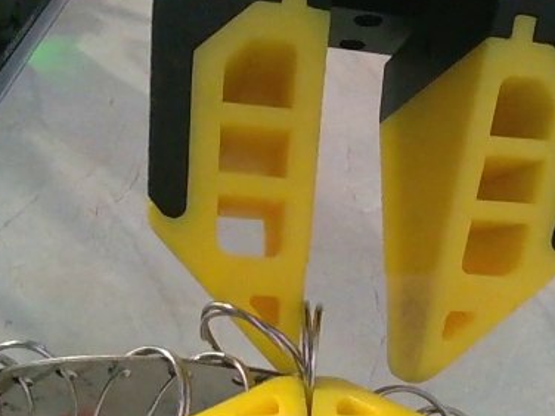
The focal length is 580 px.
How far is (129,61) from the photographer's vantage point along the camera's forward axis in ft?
1.260

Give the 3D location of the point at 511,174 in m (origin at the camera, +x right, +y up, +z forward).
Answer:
(0.041, 0.006, 0.099)

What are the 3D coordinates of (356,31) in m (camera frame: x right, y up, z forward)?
(0.018, 0.041, 0.132)

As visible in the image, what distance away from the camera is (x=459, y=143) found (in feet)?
0.314

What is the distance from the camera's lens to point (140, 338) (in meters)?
0.267

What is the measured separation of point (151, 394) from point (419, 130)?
0.083 meters

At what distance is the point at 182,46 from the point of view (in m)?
0.084

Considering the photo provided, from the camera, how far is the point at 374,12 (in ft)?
0.409

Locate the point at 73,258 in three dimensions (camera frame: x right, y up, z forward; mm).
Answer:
(-98, -24, 282)

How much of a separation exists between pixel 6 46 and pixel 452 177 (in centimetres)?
32.6

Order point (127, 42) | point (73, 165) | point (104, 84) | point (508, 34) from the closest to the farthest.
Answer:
point (508, 34), point (73, 165), point (104, 84), point (127, 42)

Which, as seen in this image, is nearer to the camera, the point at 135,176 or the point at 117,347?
the point at 117,347

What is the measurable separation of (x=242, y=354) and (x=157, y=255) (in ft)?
0.218

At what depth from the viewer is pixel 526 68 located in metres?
0.091

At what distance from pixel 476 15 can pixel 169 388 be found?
0.099 meters

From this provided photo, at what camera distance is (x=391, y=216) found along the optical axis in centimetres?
12.7

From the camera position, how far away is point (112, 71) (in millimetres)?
373

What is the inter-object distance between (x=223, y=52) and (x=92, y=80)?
30.2cm

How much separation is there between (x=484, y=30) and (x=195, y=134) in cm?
4.9

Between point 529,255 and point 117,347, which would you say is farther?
point 117,347

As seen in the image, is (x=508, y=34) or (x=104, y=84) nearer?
(x=508, y=34)

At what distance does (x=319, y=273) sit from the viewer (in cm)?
32.2

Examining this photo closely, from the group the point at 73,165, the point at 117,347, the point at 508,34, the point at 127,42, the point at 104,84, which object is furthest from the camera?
the point at 127,42
